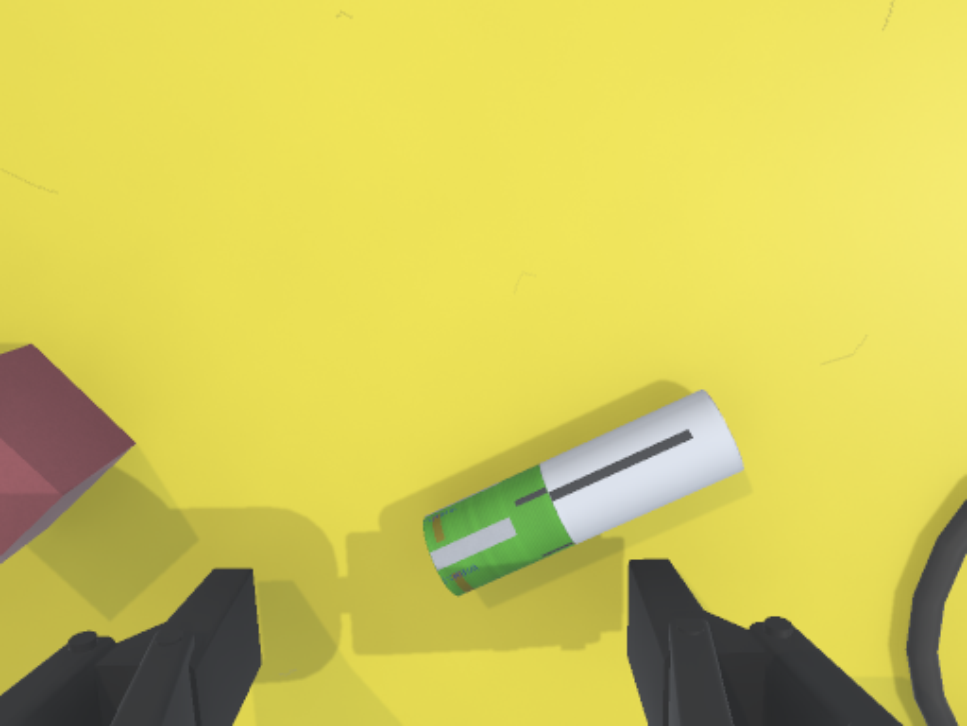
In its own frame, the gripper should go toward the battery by 2.9 centimetres right and 3.0 centimetres up.
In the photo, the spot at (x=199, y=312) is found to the left of the gripper.
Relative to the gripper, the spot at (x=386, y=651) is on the left.
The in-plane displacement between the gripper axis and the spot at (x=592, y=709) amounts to 3.5 centimetres right and 3.2 centimetres down.
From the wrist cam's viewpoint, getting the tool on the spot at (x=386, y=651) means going down.
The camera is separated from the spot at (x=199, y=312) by 16.9 centimetres.
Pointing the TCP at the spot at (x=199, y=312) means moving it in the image up.
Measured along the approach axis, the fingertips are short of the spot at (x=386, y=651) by 1.2 centimetres.
